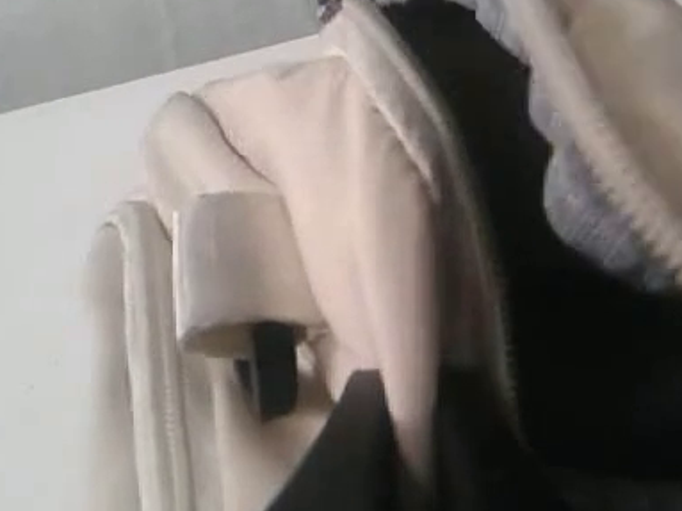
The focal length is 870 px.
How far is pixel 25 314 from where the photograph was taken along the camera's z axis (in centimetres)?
50.9

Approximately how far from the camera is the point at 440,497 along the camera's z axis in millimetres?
90

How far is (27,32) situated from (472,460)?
696 millimetres

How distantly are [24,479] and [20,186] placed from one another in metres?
0.253

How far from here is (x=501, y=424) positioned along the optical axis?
0.100m

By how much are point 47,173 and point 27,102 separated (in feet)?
0.530

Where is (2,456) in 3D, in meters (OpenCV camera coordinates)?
(-0.158, 0.094, 0.435)

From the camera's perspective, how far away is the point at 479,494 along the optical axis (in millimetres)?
85

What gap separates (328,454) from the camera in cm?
9.3

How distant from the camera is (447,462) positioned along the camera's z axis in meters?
0.092

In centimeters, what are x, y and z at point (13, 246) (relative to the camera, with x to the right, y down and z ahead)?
(-20.1, -0.6, 56.0)

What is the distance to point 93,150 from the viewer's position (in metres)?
0.629

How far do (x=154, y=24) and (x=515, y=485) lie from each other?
0.685 metres

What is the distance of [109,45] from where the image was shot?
72.4cm

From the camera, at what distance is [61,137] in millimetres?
651

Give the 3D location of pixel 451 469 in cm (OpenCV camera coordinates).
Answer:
(1.1, 2.2, 9.0)

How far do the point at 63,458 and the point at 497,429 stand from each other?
0.364m
